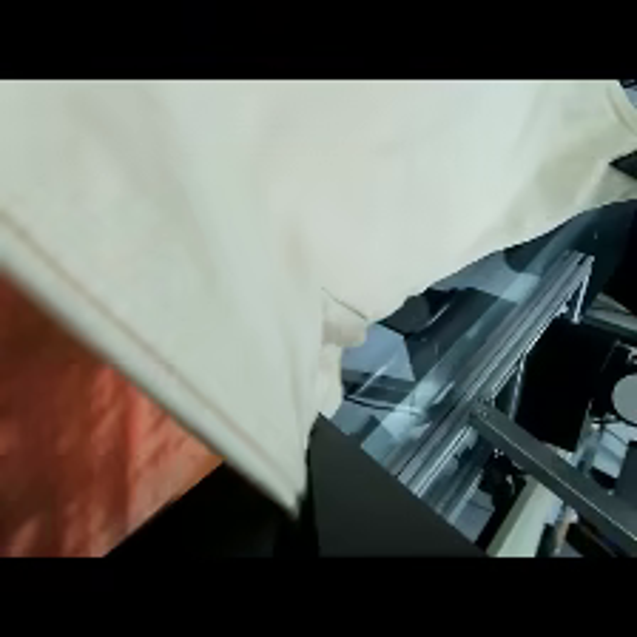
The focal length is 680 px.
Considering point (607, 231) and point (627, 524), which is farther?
point (607, 231)

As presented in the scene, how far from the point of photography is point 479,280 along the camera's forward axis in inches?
22.98

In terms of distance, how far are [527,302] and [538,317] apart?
39 mm

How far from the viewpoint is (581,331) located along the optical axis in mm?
750

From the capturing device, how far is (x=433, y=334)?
54.6cm

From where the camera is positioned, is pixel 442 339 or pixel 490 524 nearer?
pixel 442 339

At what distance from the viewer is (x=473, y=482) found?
73.5 centimetres

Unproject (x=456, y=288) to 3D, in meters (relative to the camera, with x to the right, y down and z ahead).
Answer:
(0.129, -0.033, 0.553)

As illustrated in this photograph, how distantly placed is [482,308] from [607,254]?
21.05 inches

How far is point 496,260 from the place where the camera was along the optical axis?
596 millimetres

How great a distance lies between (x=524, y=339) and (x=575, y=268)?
18.2 centimetres

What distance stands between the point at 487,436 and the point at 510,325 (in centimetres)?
14.3

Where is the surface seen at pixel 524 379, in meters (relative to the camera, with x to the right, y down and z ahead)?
(0.251, 0.055, 0.752)

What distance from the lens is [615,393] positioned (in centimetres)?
70.7

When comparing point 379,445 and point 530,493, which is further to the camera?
point 530,493

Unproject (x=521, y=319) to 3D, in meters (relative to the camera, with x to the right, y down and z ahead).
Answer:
(0.240, -0.010, 0.728)

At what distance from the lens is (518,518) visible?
92.3 cm

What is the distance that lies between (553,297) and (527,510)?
33.8 centimetres

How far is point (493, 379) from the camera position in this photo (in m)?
0.673

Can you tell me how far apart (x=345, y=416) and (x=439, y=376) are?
138 millimetres

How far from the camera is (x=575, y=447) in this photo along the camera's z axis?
2.460 ft
